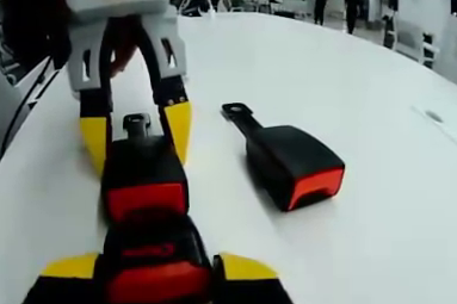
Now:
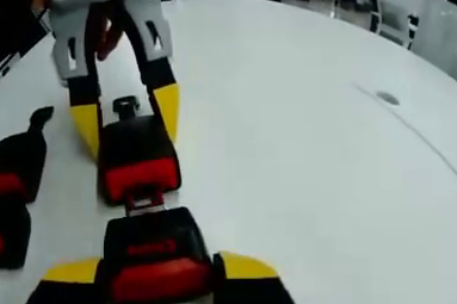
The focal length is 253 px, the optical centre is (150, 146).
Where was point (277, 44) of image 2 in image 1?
[330, 65]
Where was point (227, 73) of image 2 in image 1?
[306, 90]
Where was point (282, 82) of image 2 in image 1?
[354, 102]
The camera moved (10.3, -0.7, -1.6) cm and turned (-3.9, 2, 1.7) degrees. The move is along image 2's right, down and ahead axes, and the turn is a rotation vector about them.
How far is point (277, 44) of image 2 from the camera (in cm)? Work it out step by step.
In image 1: (330, 65)
Lens distortion: too large to triangulate
Depth: about 41.7 cm
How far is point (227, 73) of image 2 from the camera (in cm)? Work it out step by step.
In image 1: (306, 90)
Lens distortion: too large to triangulate
Depth: about 31.7 cm
